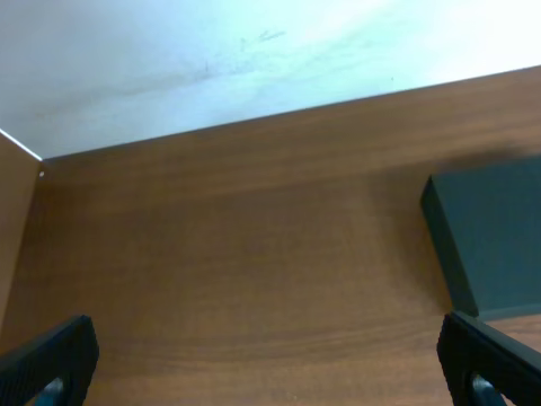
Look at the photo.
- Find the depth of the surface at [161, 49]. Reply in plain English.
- The depth is 53.6 centimetres.
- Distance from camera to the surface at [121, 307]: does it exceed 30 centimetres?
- yes
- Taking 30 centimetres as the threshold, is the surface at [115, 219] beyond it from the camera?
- yes
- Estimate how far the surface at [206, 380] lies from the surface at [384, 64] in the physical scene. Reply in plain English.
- Straight line: 55.2 centimetres.
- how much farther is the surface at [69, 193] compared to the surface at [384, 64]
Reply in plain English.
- About 10.4 centimetres further away.
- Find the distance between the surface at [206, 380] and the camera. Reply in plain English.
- It's roughly 50.5 centimetres from the lens.
